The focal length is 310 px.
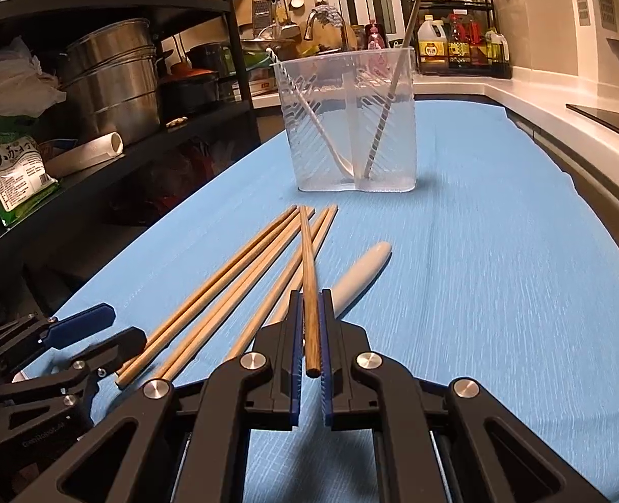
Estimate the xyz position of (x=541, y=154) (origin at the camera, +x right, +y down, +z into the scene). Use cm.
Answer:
(35.4, -13.9, 36.2)

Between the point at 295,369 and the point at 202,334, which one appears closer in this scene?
the point at 295,369

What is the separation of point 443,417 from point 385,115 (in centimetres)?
29.1

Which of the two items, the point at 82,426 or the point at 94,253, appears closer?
the point at 82,426

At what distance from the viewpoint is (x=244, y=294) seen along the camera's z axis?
0.733 ft

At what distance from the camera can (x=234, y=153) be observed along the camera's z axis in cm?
113.7

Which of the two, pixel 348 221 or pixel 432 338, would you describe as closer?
pixel 432 338

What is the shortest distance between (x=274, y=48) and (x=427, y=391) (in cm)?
149.9

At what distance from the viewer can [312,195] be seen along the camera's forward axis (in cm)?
35.3

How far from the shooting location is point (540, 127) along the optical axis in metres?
0.443

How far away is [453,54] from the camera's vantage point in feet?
3.400

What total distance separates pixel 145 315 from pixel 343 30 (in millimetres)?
1405

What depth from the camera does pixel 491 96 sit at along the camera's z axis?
28.35 inches

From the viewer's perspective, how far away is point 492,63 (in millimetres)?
978

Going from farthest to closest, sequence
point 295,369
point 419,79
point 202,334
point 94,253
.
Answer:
point 419,79 > point 94,253 > point 202,334 > point 295,369

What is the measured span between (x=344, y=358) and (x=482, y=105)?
0.793 meters

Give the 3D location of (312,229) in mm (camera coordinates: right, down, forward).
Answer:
(3, -20, 283)

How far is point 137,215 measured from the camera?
78.9 centimetres

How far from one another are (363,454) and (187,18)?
110.4 cm

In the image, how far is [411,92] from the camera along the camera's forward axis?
0.271 m

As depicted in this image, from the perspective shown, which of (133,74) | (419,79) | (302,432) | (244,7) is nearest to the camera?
(302,432)

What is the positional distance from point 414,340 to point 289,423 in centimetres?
11.6

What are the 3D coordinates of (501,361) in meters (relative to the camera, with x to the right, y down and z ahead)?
(0.103, 0.062, 0.139)
